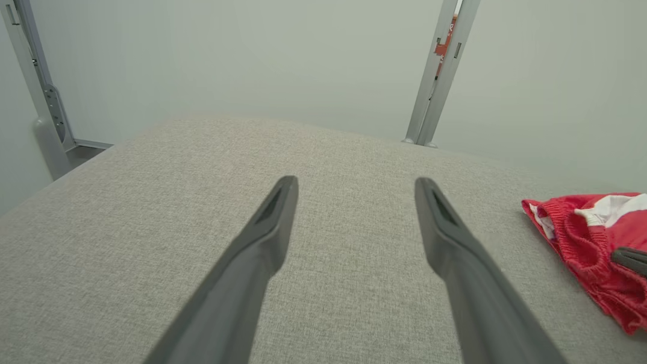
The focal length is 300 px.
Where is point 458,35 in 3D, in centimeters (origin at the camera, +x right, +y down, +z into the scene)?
(30.7, -33.3, 63.0)

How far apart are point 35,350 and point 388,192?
0.967 feet

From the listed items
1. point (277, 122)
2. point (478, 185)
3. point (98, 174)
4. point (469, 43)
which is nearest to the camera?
point (98, 174)

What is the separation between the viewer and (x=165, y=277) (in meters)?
0.220

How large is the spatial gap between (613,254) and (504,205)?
0.384 ft

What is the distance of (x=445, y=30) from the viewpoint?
24.79 inches

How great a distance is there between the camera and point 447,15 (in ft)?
2.009

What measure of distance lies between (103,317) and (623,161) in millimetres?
1127

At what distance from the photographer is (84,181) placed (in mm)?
310

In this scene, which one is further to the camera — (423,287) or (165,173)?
(165,173)

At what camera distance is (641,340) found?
0.659 ft

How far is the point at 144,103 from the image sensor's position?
822 millimetres

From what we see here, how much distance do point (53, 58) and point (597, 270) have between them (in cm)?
116.5

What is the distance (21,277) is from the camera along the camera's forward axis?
210 mm

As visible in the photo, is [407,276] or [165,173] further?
[165,173]

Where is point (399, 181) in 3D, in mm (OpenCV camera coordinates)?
(92, -1, 347)

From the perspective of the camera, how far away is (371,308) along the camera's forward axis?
21.2 centimetres

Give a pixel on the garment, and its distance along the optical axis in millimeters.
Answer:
[587, 247], 236 millimeters
